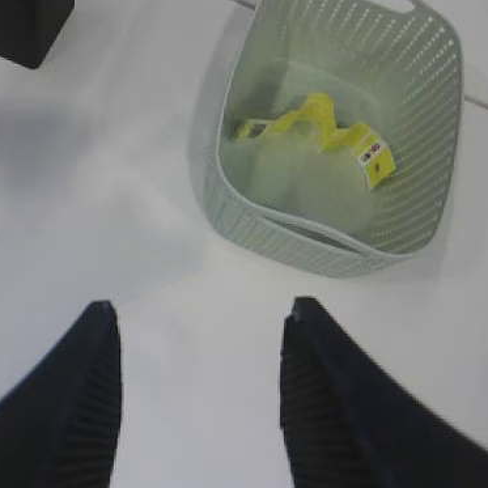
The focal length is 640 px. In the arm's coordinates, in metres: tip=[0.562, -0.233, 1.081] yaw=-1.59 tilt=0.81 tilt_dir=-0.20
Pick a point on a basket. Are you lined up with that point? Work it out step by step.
Basket: at (308, 240)
Where the gripper would land, going straight down: (98, 398)
Offset right in the image ≈ 0.115 m
Offset up in the image ≈ 0.086 m
Image right, in the arm's axes = (cos(yaw), sin(yaw)) = (cos(-1.59), sin(-1.59)) = (-0.019, -1.000)
Image up, in the arm's axes = (-sin(yaw), cos(yaw)) = (1.000, -0.019)
Move = offset right · image right + offset up · image up = 0.115 · (-0.019, -1.000) + 0.086 · (1.000, -0.019) = (0.084, -0.117) m
New position = tip + move = (0.562, -0.233) + (0.084, -0.117) = (0.646, -0.350) m
Length of the move = √(0.084² + (-0.117)²) = 0.144 m
Lined up (within 0.02 m)? 0.144 ≥ 0.02, so no
